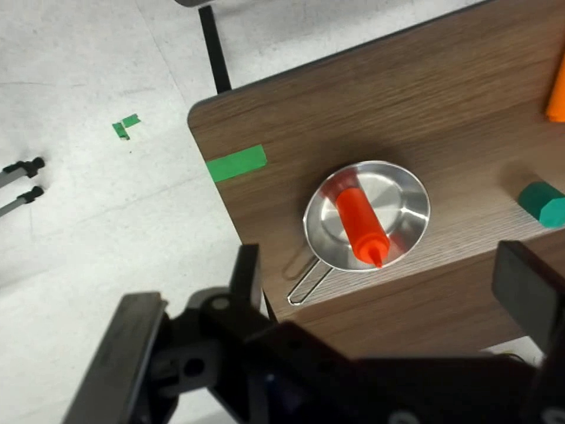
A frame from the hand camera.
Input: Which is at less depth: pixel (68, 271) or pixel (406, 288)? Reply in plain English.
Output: Looking at pixel (68, 271) and pixel (406, 288), what sits nearer the lens is pixel (406, 288).
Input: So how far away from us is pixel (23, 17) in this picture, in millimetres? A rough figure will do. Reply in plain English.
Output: Pixel (23, 17) has a depth from the camera of 998 millimetres.
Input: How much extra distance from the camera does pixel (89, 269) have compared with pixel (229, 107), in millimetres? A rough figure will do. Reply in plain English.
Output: From the camera, pixel (89, 269) is more distant than pixel (229, 107) by 911 millimetres.
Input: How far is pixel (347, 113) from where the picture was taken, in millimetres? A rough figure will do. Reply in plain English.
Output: The distance between the camera and pixel (347, 113) comes out to 426 millimetres.
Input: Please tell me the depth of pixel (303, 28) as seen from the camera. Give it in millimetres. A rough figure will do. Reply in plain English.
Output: The picture puts pixel (303, 28) at a depth of 1005 millimetres.
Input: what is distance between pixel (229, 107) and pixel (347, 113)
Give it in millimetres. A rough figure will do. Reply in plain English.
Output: The real-world distance between pixel (229, 107) and pixel (347, 113) is approximately 115 millimetres.
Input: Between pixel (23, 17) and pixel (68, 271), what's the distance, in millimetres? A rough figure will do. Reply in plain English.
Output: Measured point to point, pixel (23, 17) and pixel (68, 271) are 702 millimetres apart.
